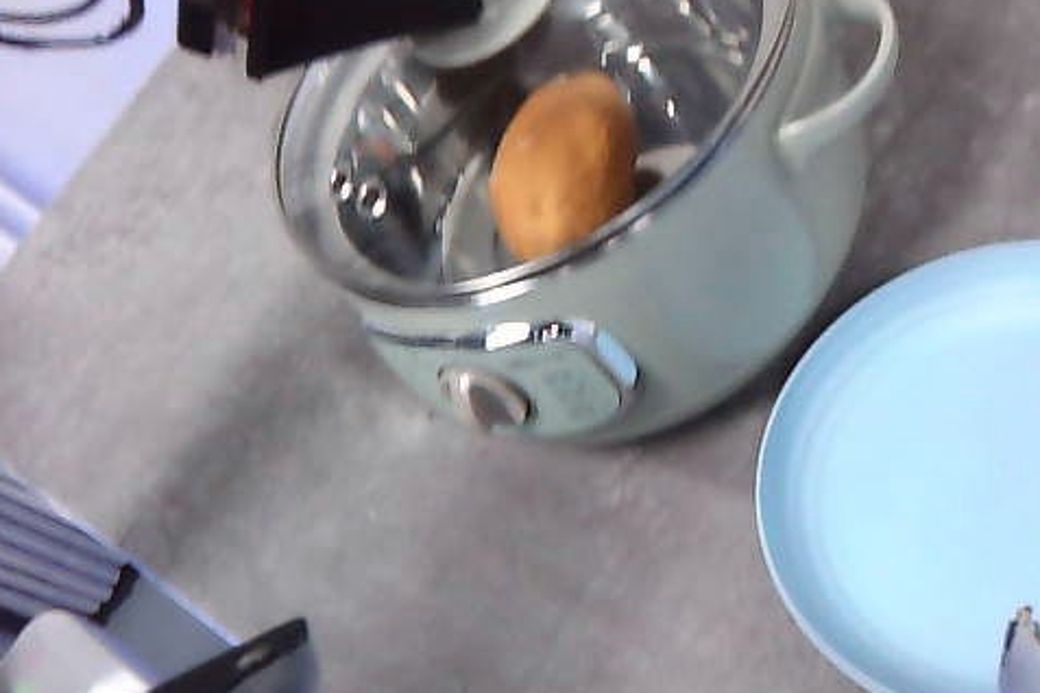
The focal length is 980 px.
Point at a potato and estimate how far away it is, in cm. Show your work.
Position in the image: (563, 162)
Opposite edges: (491, 204), (633, 119)
Apparent span = sqrt((633 - 491)**2 + (204 - 119)**2) = 165 px
True span ~ 7.5 cm
Depth = focal length * true span / apparent span = 980 * 7.5 / 165 = 44.5 cm
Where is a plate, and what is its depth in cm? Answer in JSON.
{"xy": [1038, 471], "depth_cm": 38.9}
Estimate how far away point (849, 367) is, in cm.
43.0
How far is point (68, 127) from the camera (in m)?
1.286
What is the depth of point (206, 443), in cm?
58.6
